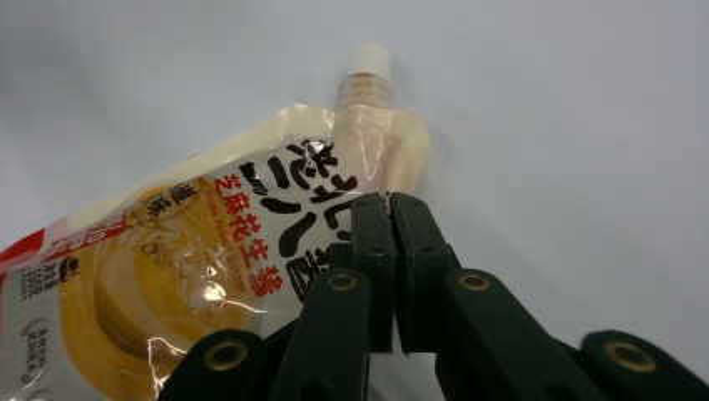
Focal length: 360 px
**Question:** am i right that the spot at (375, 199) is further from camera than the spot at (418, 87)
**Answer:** No.

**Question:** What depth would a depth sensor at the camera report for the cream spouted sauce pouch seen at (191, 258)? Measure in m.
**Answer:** 0.105 metres.

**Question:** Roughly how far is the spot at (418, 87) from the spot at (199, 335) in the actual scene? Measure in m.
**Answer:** 0.123 metres.

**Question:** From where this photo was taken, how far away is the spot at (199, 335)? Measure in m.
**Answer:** 0.094 metres.

